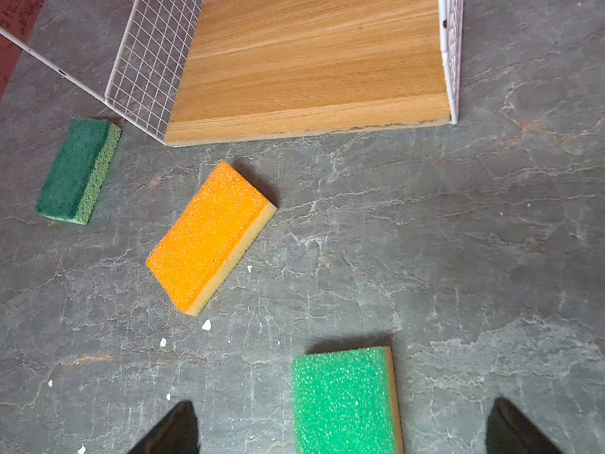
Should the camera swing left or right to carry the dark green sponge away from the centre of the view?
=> Right
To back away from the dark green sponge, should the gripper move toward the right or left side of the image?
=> Right
